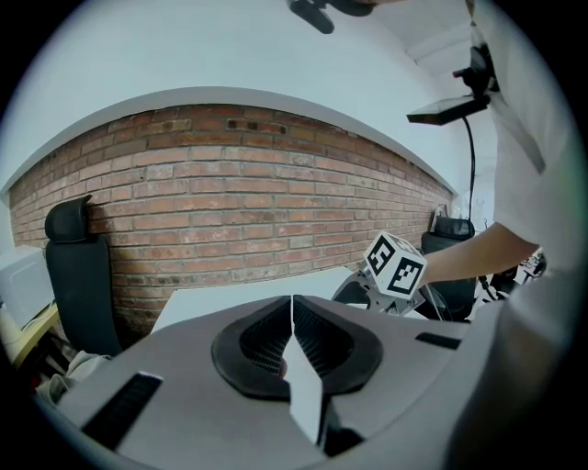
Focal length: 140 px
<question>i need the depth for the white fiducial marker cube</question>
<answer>Around 6.2 inches</answer>
